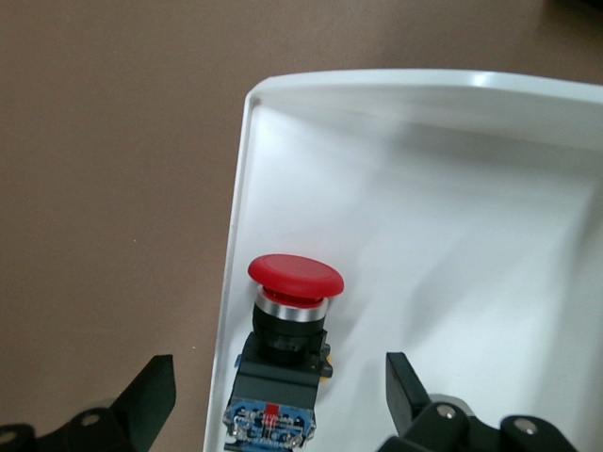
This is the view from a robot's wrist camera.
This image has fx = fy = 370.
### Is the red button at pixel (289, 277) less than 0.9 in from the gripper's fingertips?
no

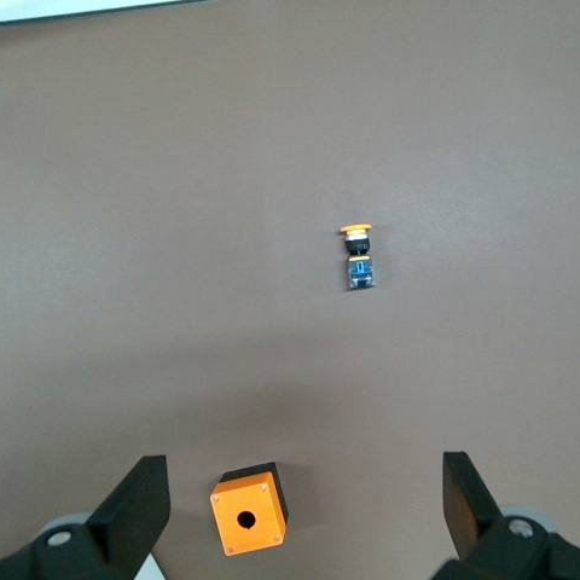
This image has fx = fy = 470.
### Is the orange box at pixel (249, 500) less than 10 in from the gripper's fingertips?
no

